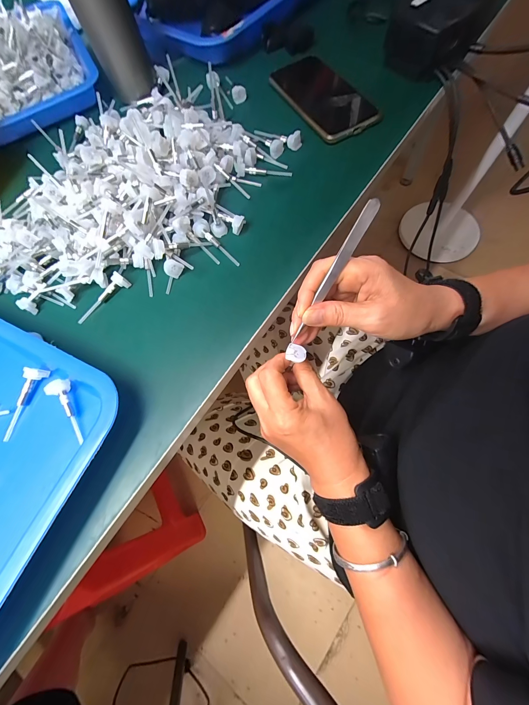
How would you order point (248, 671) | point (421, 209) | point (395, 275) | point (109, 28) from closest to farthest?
point (395, 275) → point (109, 28) → point (248, 671) → point (421, 209)

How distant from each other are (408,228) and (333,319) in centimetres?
100.0

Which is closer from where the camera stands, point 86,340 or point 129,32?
point 86,340

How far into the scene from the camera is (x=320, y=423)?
8.89 inches

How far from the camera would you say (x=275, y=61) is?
41.2cm

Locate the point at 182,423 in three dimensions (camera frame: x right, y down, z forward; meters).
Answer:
(-0.072, 0.063, 0.240)

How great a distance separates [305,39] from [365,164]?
24.9 cm

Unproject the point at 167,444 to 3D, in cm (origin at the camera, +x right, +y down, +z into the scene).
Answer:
(-8.3, 7.9, 23.4)

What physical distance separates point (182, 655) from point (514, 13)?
5.354ft

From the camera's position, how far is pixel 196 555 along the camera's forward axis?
84.8cm

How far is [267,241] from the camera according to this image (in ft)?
0.985

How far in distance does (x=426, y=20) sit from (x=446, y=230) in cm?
91.8

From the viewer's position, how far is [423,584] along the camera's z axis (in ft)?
0.720

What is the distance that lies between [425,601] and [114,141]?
56.0 cm

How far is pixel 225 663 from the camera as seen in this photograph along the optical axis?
0.764 meters

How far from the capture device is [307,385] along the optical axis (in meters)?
0.252

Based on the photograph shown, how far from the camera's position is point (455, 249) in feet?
3.404

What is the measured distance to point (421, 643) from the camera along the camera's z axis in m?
0.197

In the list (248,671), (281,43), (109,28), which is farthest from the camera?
(248,671)

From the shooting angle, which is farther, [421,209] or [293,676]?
[421,209]

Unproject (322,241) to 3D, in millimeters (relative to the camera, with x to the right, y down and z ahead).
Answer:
(62, -118, 291)

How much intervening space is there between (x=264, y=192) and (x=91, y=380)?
276mm

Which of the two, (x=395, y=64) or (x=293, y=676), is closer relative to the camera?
(x=293, y=676)
